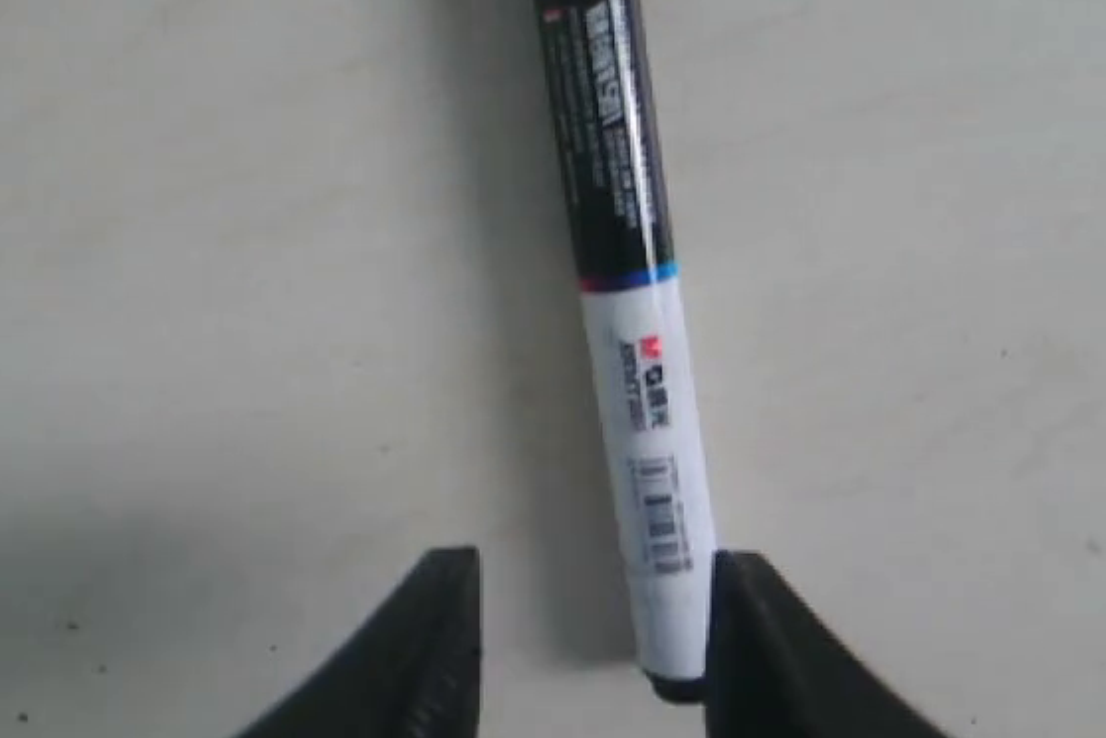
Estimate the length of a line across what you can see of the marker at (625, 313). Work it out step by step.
Real span: about 1.5 cm
Endpoints: (583, 320), (681, 306)
Span in pixels = sqrt((681 - 583)^2 + (320 - 306)^2) = 99 px
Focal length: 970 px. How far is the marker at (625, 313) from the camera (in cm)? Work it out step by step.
Depth = focal length * real span / span in pixels = 970 * 1.5 / 99 = 14.7 cm
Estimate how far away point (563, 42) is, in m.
0.131
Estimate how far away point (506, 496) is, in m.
0.161
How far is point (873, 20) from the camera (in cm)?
14.3
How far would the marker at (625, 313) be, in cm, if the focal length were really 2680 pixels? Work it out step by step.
Depth = focal length * real span / span in pixels = 2680 * 1.5 / 99 = 40.6 cm
